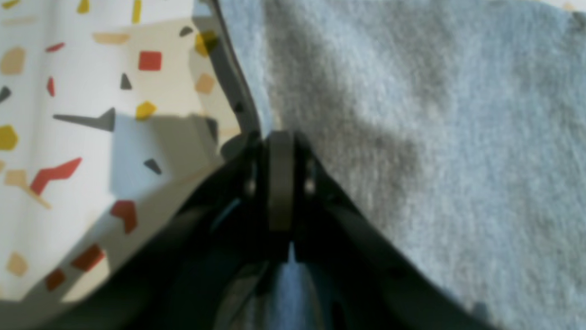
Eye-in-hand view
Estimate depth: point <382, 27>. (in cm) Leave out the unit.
13.2
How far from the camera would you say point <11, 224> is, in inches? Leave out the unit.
4.2
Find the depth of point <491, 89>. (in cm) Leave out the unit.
12.9
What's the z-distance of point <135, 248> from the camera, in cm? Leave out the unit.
10.6
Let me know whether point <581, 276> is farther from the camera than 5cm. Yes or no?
Yes
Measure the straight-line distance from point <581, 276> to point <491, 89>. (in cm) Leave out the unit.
7.6
